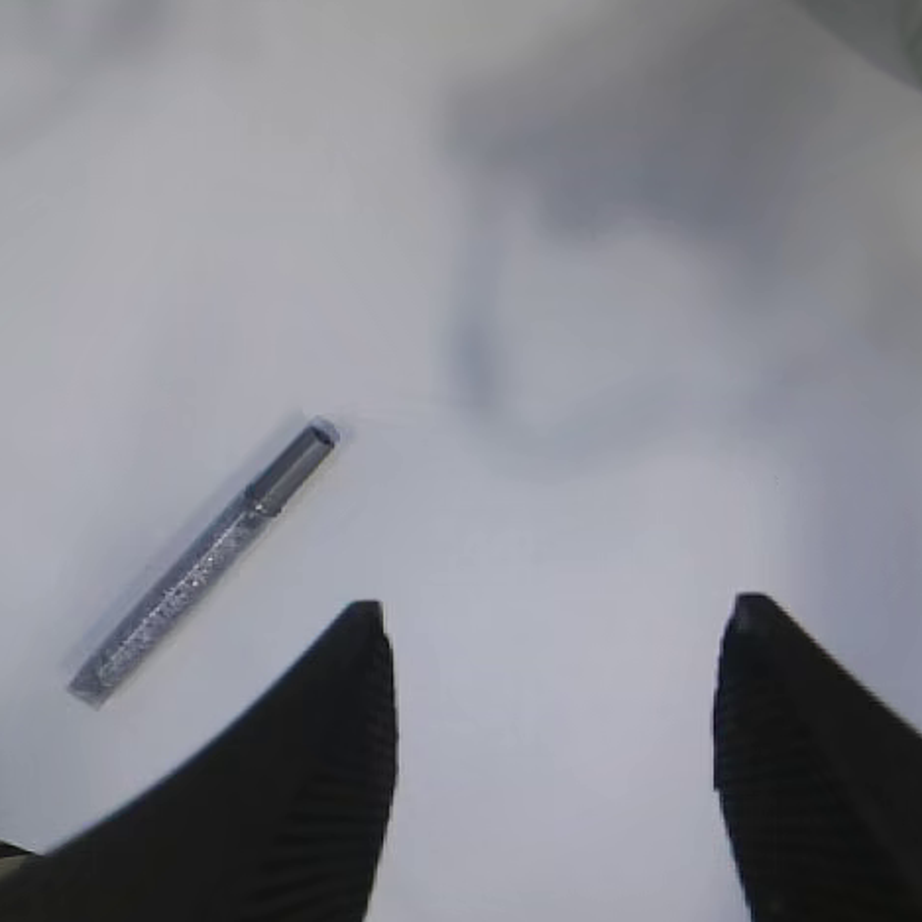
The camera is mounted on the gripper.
1. Tell me the sideways offset of the silver glue stick @ column 203, row 563 relative to the end effector. (in inches) Roughly is fine.
5in left, more or less.
2. would 13in of forward travel leave the gripper short of the silver glue stick @ column 203, row 563
no
